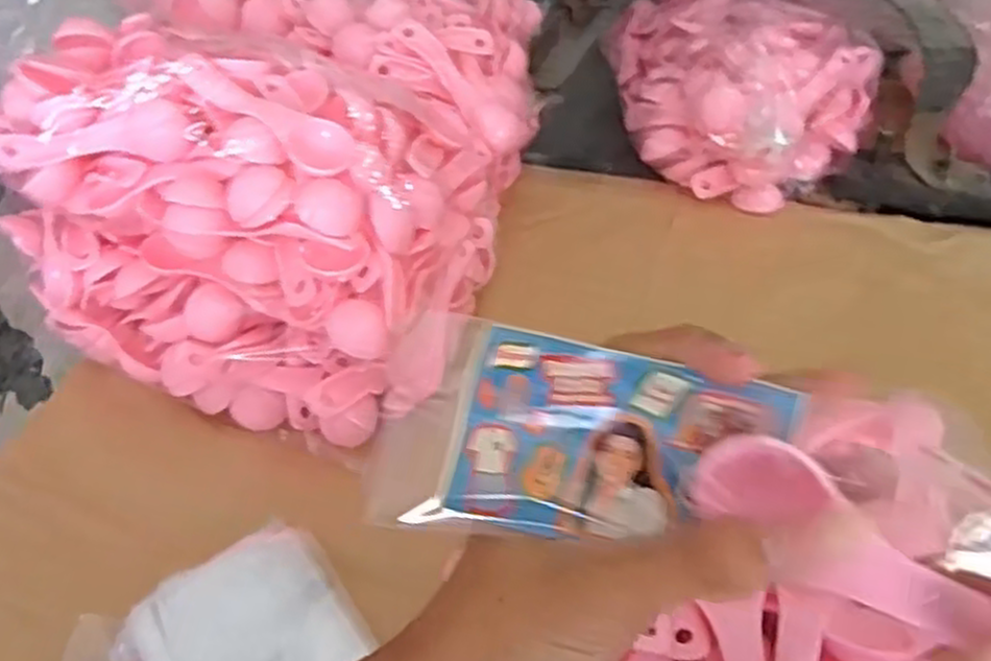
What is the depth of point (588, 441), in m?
0.228
